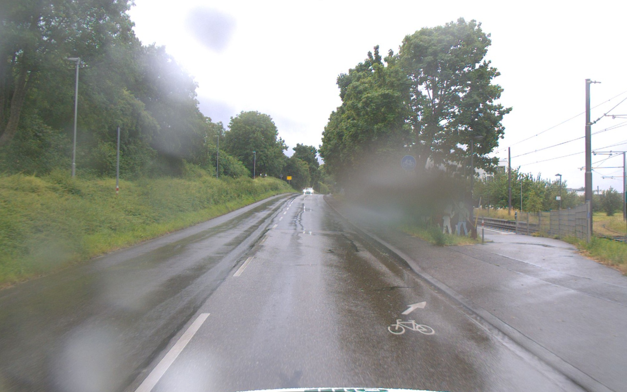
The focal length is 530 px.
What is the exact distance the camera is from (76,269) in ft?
34.5

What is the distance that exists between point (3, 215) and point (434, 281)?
922 centimetres

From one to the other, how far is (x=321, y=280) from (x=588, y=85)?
59.7 ft

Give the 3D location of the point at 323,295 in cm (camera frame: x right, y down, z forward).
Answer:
(8, 150, 812)

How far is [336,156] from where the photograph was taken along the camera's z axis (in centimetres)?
5383

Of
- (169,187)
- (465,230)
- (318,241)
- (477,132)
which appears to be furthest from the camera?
(169,187)

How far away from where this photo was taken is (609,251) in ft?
36.8

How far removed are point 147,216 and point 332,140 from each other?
37509mm

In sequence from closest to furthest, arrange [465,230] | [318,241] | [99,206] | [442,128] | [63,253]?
1. [63,253]
2. [99,206]
3. [318,241]
4. [465,230]
5. [442,128]

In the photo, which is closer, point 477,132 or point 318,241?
point 318,241

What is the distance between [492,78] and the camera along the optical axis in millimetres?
26768

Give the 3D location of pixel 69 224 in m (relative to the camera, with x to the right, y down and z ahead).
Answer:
(-6.17, 0.76, 13.07)

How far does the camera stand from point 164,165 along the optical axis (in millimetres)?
48498

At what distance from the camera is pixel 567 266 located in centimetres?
1028

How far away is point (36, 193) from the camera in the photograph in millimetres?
15681

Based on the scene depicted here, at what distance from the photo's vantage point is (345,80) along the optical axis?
46.2m

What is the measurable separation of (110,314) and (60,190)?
12.3 meters

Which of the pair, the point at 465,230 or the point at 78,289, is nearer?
the point at 78,289

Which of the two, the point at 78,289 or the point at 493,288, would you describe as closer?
the point at 493,288

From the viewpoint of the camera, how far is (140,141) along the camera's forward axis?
3976cm

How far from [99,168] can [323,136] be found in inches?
1117

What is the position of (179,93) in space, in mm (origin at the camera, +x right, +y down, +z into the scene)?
(-12757, -8678, 48281)

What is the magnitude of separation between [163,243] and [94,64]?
13293mm
